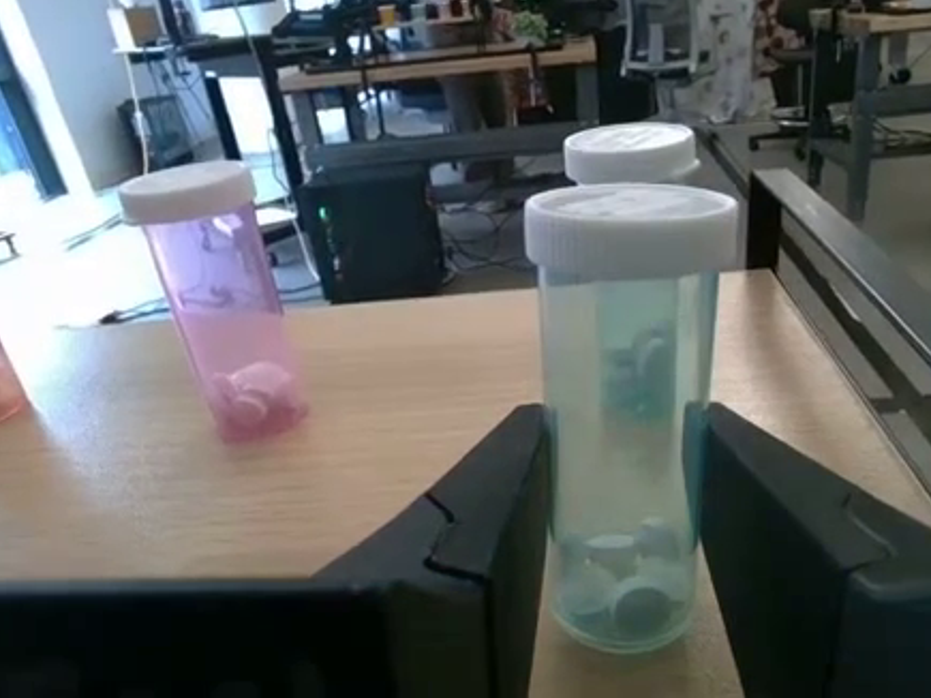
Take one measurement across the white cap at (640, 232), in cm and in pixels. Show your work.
True size ≈ 2.7 cm
Edge pixels: (525, 232), (735, 232)
Apparent size = 735 - 525 = 210 px
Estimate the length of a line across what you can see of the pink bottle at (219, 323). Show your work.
True size ≈ 6.6 cm
Edge pixels: (181, 168), (249, 440)
Apparent size = √((249 - 181)² + (440 - 168)²) = 280 px
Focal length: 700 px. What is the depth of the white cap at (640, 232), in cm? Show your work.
Distance = focal length · true size / apparent size = 700 · 2.7 / 210 = 9.0 cm
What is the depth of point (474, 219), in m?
3.32
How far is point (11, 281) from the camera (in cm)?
311.0
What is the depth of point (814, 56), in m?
3.22
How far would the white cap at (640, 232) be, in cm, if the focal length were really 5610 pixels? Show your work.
Distance = focal length · true size / apparent size = 5610 · 2.7 / 210 = 72.1 cm
